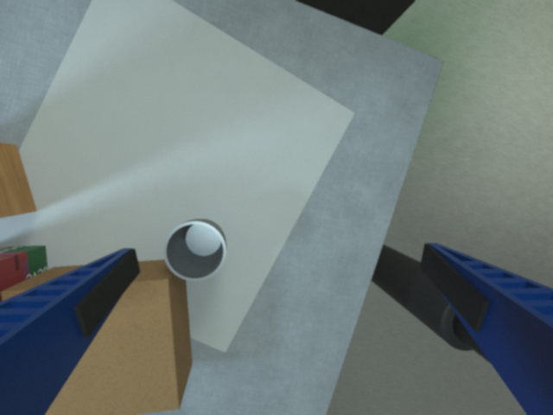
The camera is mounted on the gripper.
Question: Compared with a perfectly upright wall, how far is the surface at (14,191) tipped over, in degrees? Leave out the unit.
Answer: 0

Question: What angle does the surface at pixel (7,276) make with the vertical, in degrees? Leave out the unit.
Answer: 0

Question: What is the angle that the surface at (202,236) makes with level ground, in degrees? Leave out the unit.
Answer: 0

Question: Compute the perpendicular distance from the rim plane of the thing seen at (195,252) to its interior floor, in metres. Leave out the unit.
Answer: 0.061

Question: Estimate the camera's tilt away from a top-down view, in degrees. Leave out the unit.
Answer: 9

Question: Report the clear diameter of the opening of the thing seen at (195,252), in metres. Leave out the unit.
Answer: 0.058

